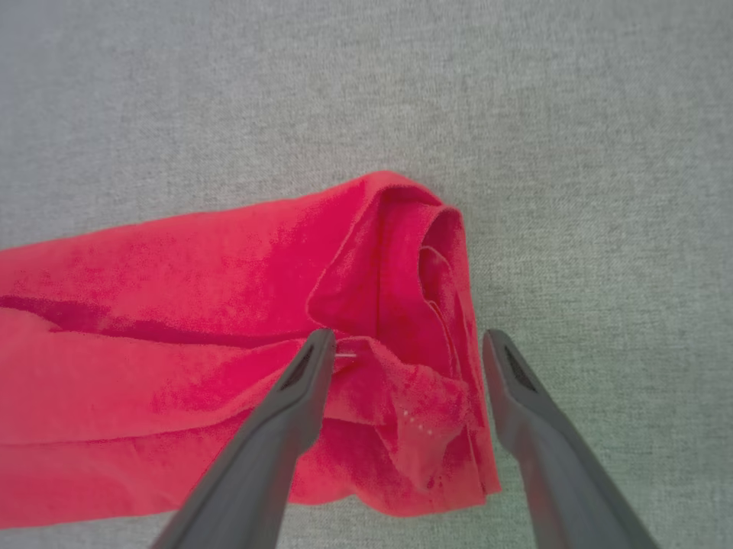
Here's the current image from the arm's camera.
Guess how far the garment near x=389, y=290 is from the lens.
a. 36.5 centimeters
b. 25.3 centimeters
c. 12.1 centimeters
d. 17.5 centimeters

c

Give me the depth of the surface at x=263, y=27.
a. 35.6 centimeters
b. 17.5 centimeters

b

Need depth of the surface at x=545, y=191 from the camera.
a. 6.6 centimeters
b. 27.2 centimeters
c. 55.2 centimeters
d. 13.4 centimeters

d

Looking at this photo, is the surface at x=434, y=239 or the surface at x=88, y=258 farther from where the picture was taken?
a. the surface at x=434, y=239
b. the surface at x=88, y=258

b

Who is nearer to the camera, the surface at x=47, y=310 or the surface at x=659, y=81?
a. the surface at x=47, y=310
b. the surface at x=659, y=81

b

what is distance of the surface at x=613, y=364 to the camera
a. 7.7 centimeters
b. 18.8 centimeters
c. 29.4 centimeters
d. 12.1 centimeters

d

